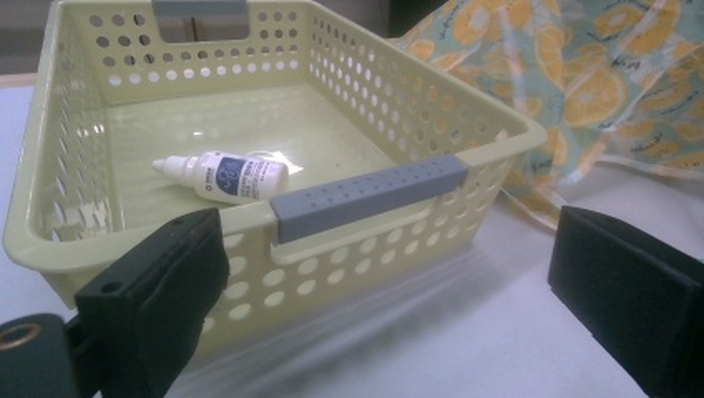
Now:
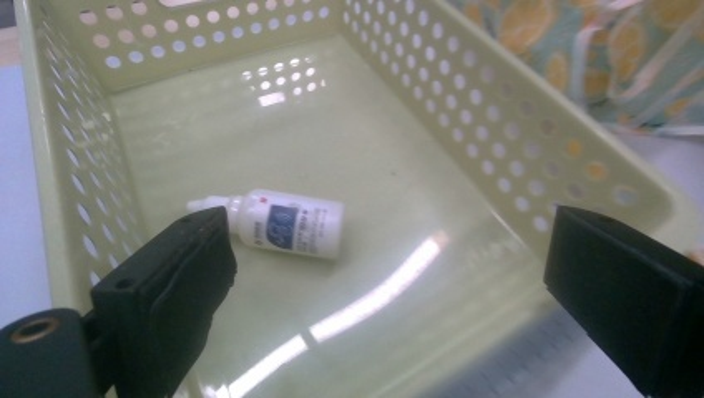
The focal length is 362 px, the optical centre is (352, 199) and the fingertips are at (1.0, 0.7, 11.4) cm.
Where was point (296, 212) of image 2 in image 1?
[243, 162]
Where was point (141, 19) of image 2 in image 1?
[145, 49]
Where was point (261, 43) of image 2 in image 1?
[240, 83]
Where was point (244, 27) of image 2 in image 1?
[227, 67]
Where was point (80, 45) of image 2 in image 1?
[91, 63]
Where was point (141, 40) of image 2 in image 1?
[142, 66]
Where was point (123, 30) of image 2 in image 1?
[128, 56]
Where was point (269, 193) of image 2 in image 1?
[224, 152]
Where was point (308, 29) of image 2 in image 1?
[280, 75]
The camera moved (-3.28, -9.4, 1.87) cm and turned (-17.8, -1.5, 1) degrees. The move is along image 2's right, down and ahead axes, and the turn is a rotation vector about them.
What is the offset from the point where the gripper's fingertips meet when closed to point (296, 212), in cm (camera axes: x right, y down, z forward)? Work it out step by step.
Same point in image 1: (243, 162)
Lens distortion: small
With the camera's turn undone = (243, 162) rotated by (17.8, 1.5, -1) degrees = (243, 43)
Disparity in y = 43 − 212 = -169 px
Pixels from centre = 43 − 199 = -156 px
Depth = (focal length × move down − pixels from centre × move ahead) ÷ disparity = (362 × (-9.4) − (-156) × 1.87) ÷ (-169) = (-3402.8 − (-291.72)) ÷ (-169) = -3111.08 ÷ (-169) = 18.4 cm
Right of the camera = (x − centre x) × depth ÷ focal length = (296 − 352) × 18.4 ÷ 362 = -2.8 cm
Down from the camera = (y − centre y) × depth ÷ focal length = (212 − 199) × 18.4 ÷ 362 = 0.7 cm
Offset = (right, down, depth) − fingertips = (-2.8, 0.7, 18.4) − (1.0, 0.7, 11.4) = (-3.8, 0.0, 7.0) cm
Between the fingers? no
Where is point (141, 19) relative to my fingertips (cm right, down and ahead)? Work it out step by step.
Same point in image 1: (145, 49)
Lens distortion: small
With the camera's turn undone = (145, 49) rotated by (17.8, 1.5, -1) degrees = (112, -99)
Disparity in y = -99 − 19 = -118 px
Pixels from centre = -99 − 199 = -298 px
Depth = (focal length × move down − pixels from centre × move ahead) ÷ disparity = (362 × (-9.4) − (-298) × 1.87) ÷ (-118) = (-3402.8 − (-557.26)) ÷ (-118) = -2845.54 ÷ (-118) = 24.1 cm
Right of the camera ≈ -14.2 cm
Down from the camera ≈ -12.2 cm
Offset = (right, down, depth) − fingertips = (-14.2, -12.2, 24.1) − (1.0, 0.7, 11.4) = (-15.2, -12.9, 12.7) cm
Between the fingers? no
